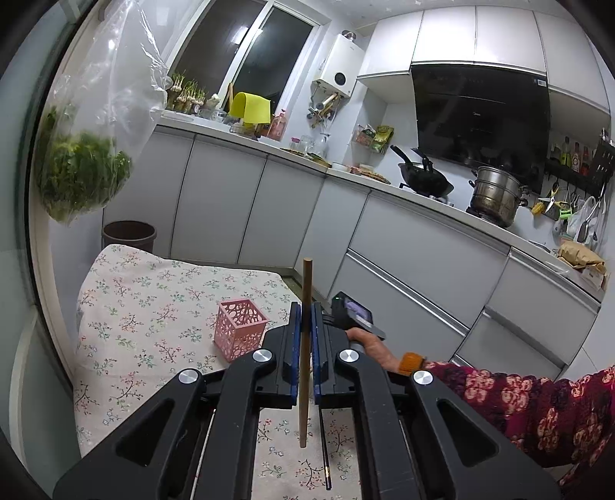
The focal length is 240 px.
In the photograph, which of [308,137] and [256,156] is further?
[308,137]

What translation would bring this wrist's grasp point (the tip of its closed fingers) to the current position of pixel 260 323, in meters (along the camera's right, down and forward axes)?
(-0.086, 0.095, 0.282)

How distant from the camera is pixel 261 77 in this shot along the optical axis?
4.999 ft

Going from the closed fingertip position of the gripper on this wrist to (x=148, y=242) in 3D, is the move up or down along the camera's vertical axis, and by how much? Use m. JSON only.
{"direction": "up", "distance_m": 0.070}

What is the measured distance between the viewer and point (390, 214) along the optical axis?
3.382 feet

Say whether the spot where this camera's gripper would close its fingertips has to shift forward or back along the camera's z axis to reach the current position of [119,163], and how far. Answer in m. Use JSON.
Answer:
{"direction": "forward", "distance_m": 0.077}

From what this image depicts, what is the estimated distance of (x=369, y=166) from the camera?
181.1cm

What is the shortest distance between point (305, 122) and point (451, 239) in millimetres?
1504

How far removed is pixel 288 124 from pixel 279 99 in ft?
0.89

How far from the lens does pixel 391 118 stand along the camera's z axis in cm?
166.7

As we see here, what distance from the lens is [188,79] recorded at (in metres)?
1.21

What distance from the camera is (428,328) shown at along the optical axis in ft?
2.70

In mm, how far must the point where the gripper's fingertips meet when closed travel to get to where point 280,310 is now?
537

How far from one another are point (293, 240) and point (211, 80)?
53.99 inches

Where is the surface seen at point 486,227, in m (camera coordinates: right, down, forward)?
(0.625, -0.084, 0.657)

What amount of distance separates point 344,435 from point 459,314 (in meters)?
0.65

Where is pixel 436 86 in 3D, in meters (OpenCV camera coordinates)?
(0.777, -1.000, 1.012)

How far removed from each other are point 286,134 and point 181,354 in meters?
1.76

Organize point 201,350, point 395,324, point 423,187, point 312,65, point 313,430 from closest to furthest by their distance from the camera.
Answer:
1. point 313,430
2. point 201,350
3. point 395,324
4. point 423,187
5. point 312,65

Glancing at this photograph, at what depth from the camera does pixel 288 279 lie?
1587 millimetres

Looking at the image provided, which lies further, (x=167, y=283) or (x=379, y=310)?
(x=379, y=310)

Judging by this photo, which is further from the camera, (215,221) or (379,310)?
(215,221)

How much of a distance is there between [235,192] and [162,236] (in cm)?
45.4

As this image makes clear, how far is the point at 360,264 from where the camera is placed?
1145mm

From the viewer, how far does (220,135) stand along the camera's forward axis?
0.99 meters

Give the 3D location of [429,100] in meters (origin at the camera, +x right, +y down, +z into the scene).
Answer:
(0.764, -0.948, 1.116)

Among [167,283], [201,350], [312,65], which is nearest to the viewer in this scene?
[201,350]
